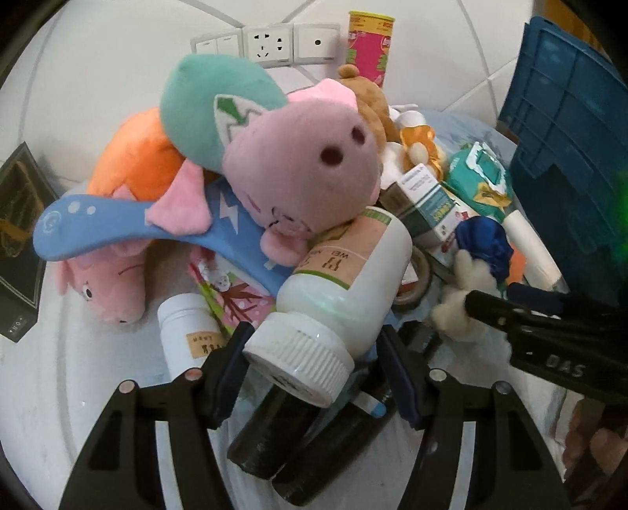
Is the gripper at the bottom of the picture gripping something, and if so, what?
Nothing clearly gripped
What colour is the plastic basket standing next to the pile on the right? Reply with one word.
Blue
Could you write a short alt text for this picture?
A robot gripper reaches toward a cluttered pile of plush toys, bottles and other small items.
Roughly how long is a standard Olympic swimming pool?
50 metres
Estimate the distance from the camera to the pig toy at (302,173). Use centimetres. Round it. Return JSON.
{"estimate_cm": 9}
